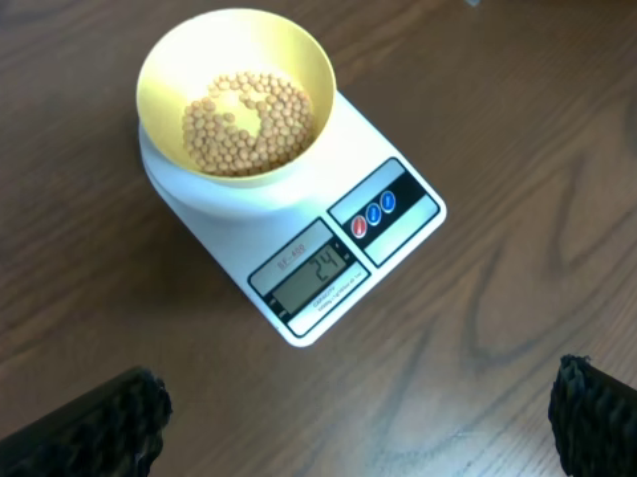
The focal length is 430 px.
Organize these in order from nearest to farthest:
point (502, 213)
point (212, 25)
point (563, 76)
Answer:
1. point (212, 25)
2. point (502, 213)
3. point (563, 76)

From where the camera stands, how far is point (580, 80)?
1.196 ft

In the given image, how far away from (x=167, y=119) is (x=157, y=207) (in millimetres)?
74

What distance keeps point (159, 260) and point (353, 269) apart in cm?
14.1

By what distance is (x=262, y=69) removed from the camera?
1.035ft

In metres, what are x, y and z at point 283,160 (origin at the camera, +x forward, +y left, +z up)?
(0.296, 0.023, 0.053)

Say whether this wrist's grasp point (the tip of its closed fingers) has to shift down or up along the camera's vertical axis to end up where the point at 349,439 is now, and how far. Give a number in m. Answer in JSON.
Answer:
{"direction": "down", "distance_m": 0.101}

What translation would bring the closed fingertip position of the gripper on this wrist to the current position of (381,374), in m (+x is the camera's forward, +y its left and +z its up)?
(0.203, -0.036, -0.061)

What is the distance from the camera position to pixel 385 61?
1.214 feet

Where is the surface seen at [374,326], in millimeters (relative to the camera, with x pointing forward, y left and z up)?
(308, -41, -63)

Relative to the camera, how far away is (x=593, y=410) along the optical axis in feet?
0.249

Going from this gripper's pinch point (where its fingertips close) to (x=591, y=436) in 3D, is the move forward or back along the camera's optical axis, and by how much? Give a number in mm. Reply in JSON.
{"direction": "back", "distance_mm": 17}

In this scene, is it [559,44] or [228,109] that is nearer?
[228,109]

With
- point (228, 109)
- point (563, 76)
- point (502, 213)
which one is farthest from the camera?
point (563, 76)

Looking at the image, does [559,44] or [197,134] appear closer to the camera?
[197,134]

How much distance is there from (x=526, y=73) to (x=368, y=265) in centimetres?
23.2

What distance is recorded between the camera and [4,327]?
12.28 inches

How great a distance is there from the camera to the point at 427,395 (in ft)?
0.963

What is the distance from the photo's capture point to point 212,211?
11.64 inches

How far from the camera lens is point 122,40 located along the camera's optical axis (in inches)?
14.85

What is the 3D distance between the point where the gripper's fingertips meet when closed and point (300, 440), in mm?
219

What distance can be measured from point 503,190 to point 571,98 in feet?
0.375

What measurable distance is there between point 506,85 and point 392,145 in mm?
121

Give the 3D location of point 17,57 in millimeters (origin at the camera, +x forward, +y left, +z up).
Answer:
(373, 243, 148)

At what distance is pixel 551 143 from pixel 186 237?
305mm

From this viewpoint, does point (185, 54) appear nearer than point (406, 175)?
Yes

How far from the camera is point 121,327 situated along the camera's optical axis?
0.310 meters
